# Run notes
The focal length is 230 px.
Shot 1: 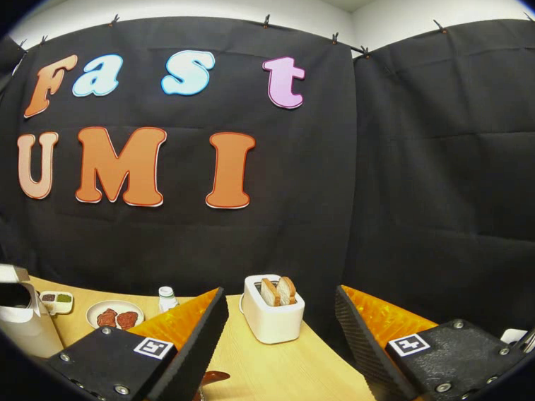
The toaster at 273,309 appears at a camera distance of 46.1 cm.
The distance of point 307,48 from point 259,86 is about 33.2 cm.
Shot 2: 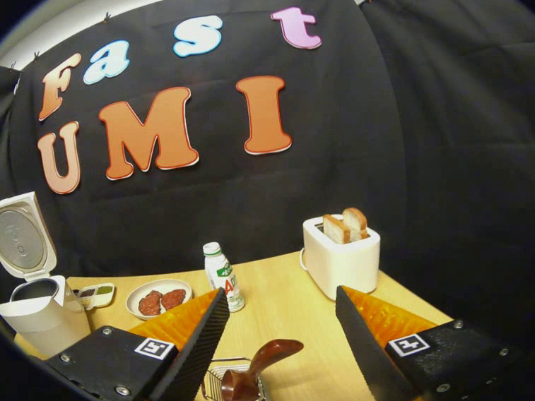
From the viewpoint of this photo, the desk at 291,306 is 44.5 cm away.
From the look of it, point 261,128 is 66.7 cm from the camera.
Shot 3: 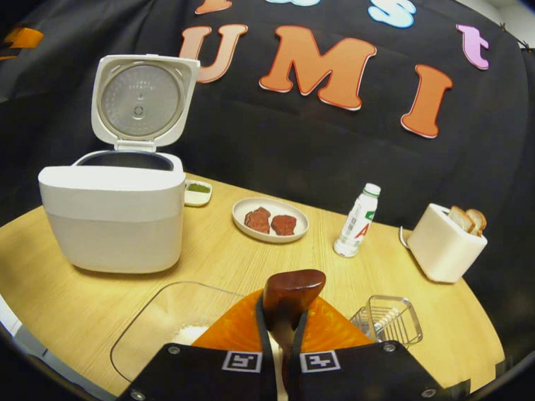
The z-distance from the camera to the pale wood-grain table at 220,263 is 41.0 cm.
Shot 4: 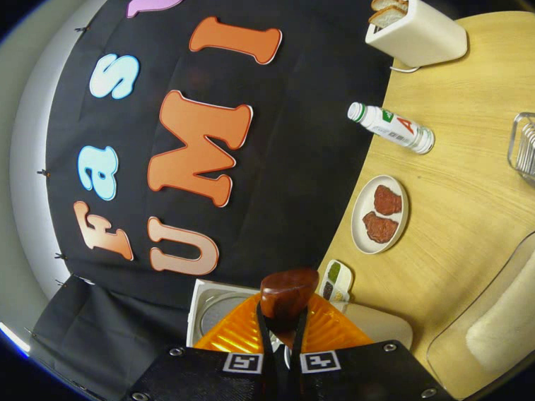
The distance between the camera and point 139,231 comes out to 74.8 cm.
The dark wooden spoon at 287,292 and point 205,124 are 61.3 cm apart.
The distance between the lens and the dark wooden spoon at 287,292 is 10.3 cm.
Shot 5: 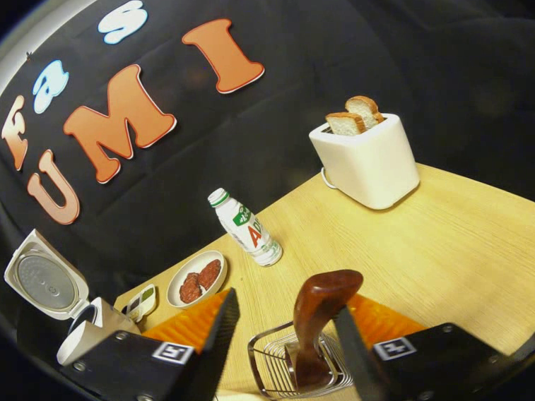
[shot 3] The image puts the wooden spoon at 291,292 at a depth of 9.9 cm.
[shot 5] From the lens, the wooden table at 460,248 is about 20.3 cm away.
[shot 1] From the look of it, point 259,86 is 72.7 cm from the camera.
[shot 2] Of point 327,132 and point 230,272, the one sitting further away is point 327,132.
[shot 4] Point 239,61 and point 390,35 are 41.6 cm apart.
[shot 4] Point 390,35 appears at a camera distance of 28.5 cm.
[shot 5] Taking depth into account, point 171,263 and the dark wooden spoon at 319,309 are 79.9 cm apart.
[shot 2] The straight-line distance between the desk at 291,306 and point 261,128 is 56.6 cm.
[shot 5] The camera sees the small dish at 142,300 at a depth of 57.8 cm.
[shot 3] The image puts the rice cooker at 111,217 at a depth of 23.8 cm.
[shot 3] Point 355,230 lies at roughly 45.7 cm from the camera.
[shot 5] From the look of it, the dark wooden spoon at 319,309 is 9.7 cm from the camera.
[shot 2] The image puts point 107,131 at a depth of 59.9 cm.
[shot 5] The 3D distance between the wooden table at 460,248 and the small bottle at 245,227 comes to 33.4 cm.
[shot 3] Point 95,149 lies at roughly 75.3 cm from the camera.
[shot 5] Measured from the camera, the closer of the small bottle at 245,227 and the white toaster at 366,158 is the white toaster.
